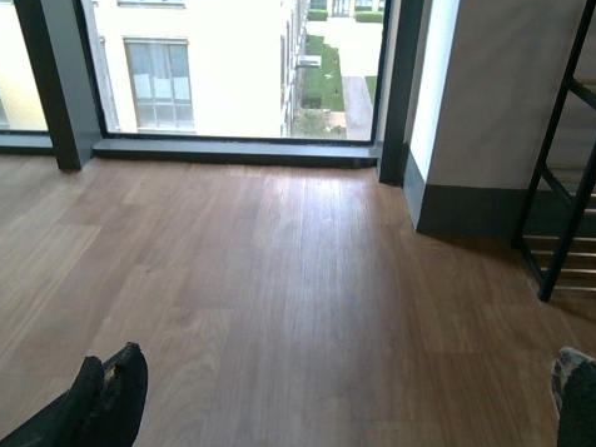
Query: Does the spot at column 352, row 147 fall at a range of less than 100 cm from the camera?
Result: No.
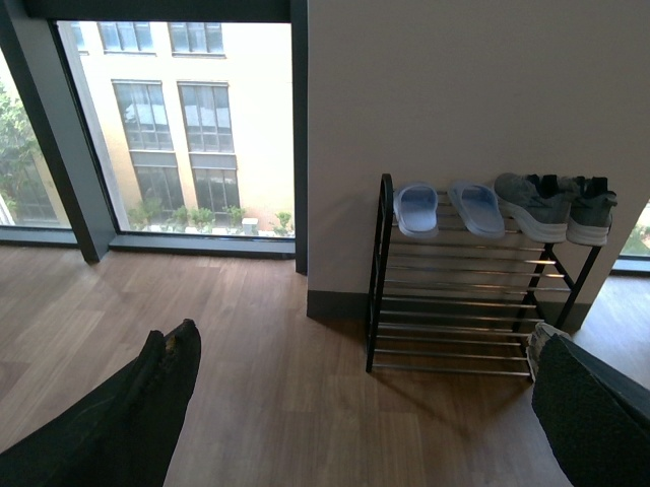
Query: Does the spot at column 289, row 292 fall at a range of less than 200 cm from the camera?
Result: Yes.
